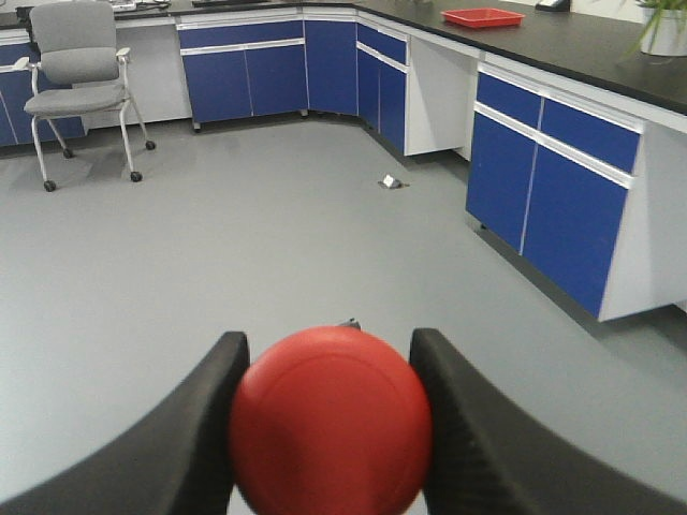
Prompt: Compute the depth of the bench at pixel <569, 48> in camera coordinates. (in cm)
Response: I'd estimate 167.3 centimetres.

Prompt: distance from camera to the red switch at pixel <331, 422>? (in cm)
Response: Around 9.3 centimetres.

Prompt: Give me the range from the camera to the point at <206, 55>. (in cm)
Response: Around 328.9 centimetres.

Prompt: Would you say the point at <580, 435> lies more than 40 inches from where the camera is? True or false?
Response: true

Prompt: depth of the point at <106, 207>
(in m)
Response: Approximately 2.584 metres.

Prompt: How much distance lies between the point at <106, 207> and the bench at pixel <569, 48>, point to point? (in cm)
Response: Estimated: 209.6 centimetres.

